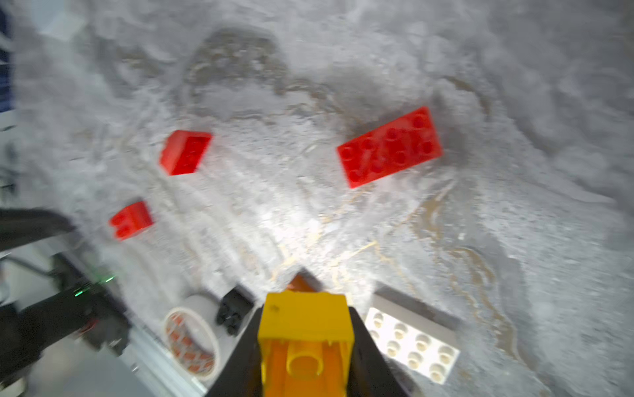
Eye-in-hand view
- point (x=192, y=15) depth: 21.1 centimeters
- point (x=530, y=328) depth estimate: 15.6 centimeters
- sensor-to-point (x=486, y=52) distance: 14.1 centimeters
